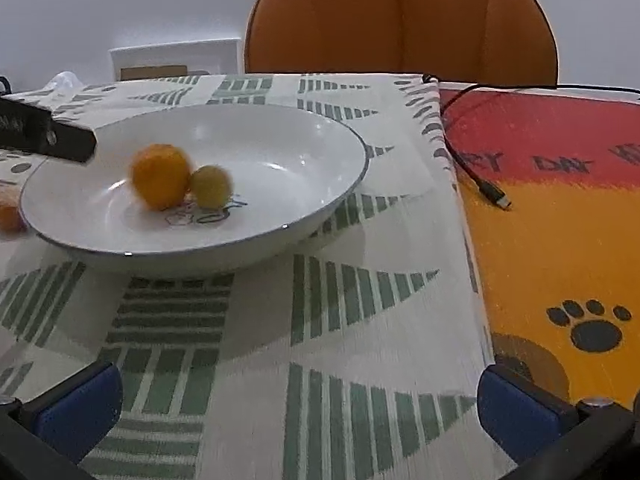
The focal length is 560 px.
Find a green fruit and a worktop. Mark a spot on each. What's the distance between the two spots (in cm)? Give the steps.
Green fruit: pixel (211, 185), depth ≈ 32.2 cm
Worktop: pixel (355, 308), depth ≈ 25.2 cm
Difference in the image plane ≈ 9.9 cm
Depth difference = 32.2 − 25.2 = 7.0 cm
Straight-line distance = √(difference in the image plane² + depth difference²) = √(9.9² + 7.0²) = 12.1 cm
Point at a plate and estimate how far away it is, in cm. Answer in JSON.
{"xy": [326, 144], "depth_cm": 34.9}
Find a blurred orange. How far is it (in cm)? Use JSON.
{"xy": [159, 177], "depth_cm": 32.3}
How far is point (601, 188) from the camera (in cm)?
35.9
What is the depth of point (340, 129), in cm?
34.8
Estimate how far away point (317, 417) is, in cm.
19.8
